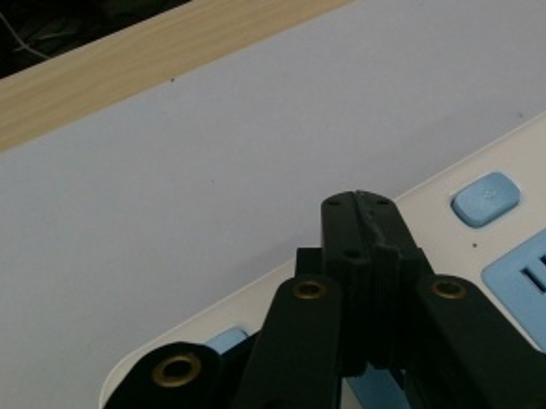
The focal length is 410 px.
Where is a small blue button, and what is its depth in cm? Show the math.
Pixel: (488, 197)
Edge pixels: (475, 183), (496, 216)
Size in pixels = sqrt((496 - 475)^2 + (216 - 183)^2) = 39 px
Actual size: about 1.1 cm
Depth = focal length * actual size / size in pixels = 410 * 1.1 / 39 = 11.6 cm
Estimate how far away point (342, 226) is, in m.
0.09
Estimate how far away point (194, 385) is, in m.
0.06
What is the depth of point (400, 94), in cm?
18.2
